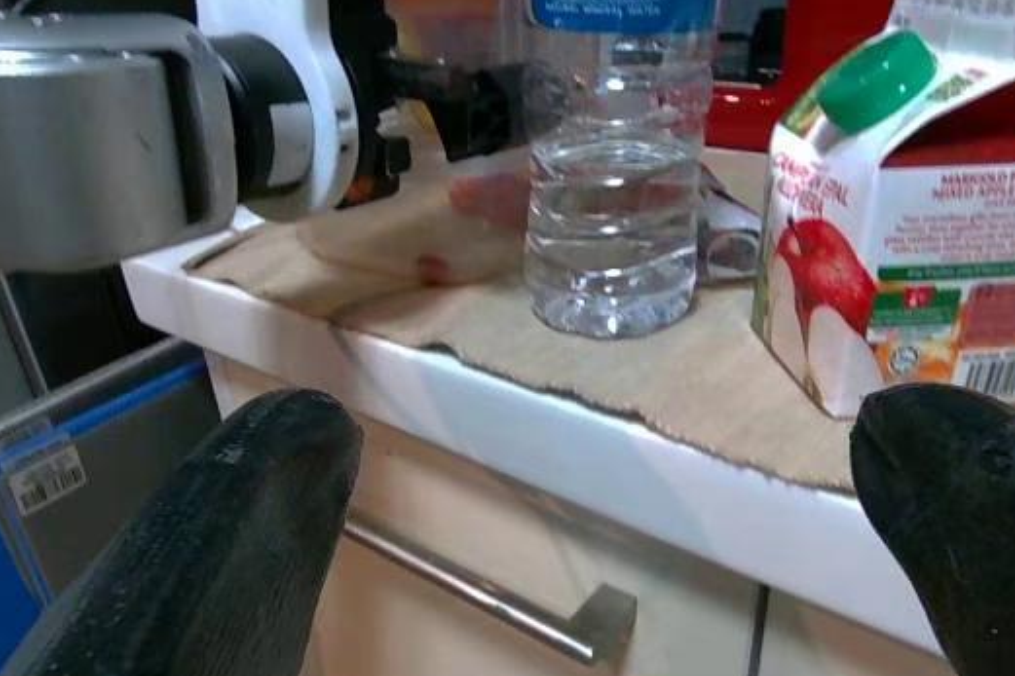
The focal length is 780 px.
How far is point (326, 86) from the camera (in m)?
0.225
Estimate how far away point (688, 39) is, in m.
0.226
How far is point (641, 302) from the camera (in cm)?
26.7
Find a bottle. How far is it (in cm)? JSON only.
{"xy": [616, 147], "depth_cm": 24.3}
